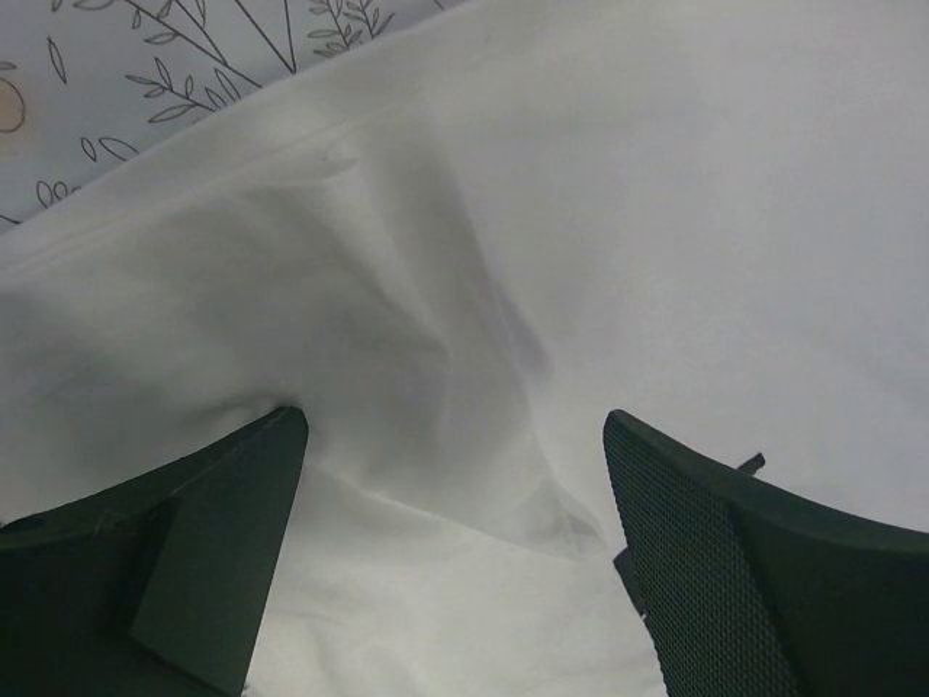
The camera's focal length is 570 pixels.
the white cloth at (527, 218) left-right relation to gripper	Right.
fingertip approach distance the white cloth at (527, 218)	4.3 centimeters.
